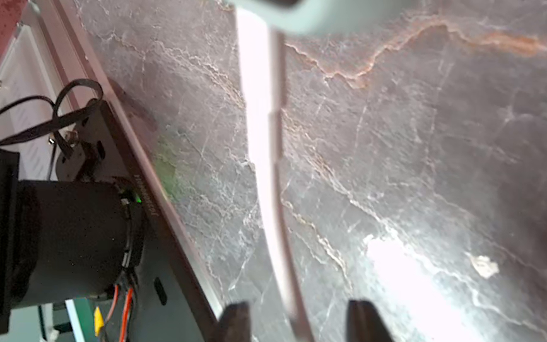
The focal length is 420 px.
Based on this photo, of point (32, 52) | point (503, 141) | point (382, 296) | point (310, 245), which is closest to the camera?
point (503, 141)

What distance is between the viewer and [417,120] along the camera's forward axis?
0.17 meters

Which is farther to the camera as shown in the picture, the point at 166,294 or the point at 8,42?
the point at 8,42

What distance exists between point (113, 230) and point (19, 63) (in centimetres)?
29.6

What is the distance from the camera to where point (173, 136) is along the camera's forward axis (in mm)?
276

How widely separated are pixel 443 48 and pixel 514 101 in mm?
33

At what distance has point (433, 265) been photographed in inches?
6.63

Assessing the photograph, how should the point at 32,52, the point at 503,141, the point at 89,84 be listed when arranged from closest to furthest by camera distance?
1. the point at 503,141
2. the point at 89,84
3. the point at 32,52

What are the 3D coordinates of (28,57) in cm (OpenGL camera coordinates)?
(-25.3, 11.1, -43.8)

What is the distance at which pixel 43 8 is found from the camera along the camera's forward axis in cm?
43.5

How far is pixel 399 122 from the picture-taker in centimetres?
17.7

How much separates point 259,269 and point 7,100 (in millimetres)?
381

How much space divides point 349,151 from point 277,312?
7.9 cm

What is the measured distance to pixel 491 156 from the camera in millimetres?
155

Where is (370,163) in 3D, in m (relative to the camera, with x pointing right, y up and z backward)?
(0.043, 0.004, -0.186)

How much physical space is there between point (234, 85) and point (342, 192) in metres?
0.09

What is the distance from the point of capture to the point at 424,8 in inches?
6.71

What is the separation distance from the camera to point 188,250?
0.848 feet

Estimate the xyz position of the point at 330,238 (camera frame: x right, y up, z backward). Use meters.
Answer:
(0.026, -0.026, -0.198)

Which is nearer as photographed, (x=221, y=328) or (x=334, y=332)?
(x=221, y=328)

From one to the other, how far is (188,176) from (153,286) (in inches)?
2.35

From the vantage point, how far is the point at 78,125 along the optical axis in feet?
1.11

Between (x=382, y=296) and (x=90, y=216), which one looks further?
(x=90, y=216)
